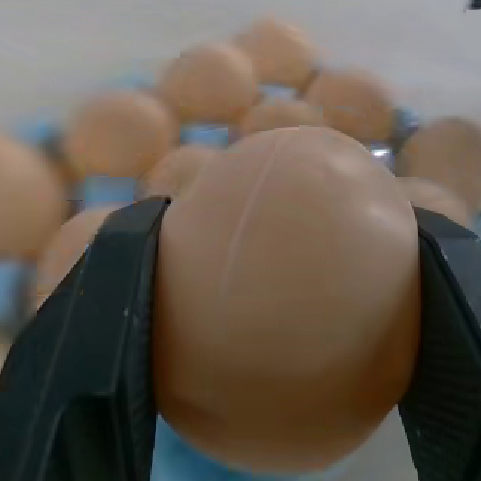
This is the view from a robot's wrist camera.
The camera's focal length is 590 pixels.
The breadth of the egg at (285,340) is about 3.4 cm.
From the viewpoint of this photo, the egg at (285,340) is 7.1 cm away.
